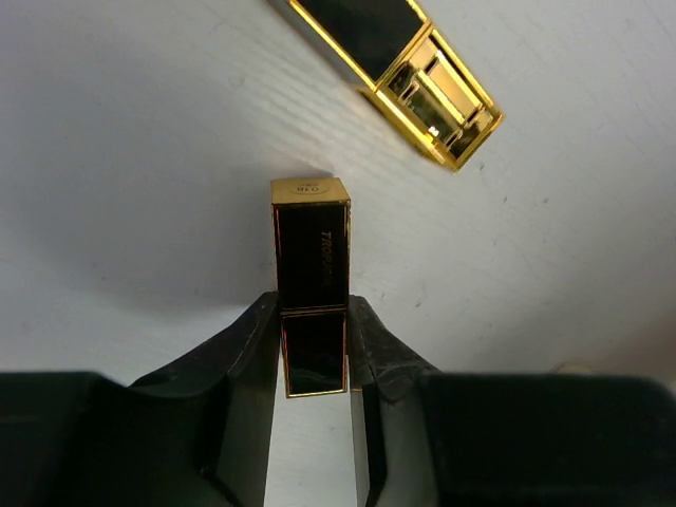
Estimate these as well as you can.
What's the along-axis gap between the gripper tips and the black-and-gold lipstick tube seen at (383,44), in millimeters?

28 mm

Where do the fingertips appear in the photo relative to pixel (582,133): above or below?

Below

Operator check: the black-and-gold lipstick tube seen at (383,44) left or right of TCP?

Right

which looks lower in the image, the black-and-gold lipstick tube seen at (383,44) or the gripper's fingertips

The gripper's fingertips

